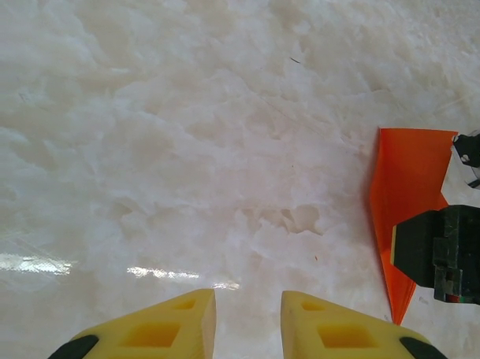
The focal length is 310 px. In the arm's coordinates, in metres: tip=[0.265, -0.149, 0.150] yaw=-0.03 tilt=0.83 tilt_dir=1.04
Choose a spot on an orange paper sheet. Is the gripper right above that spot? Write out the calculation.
Orange paper sheet: at (414, 157)
Spot straight below the gripper: (155, 284)
Error right in the picture ≈ 0.222 m
Error up in the picture ≈ 0.115 m
Picture right, in the arm's axes = (cos(yaw), sin(yaw)) = (cos(-0.03), sin(-0.03)) = (1.000, -0.030)
Picture up, in the arm's axes = (-sin(yaw), cos(yaw)) = (0.030, 1.000)
Move = error right × picture right + error up × picture up = 0.222 × (1.000, -0.030) + 0.115 × (0.030, 1.000) = (0.225, 0.108) m
New position = tip + move = (0.265, -0.149) + (0.225, 0.108) = (0.490, -0.041) m
Length of the move = √(0.225² + 0.108²) = 0.250 m
Lined up (within 0.02 m)? 0.250 ≥ 0.02, so no
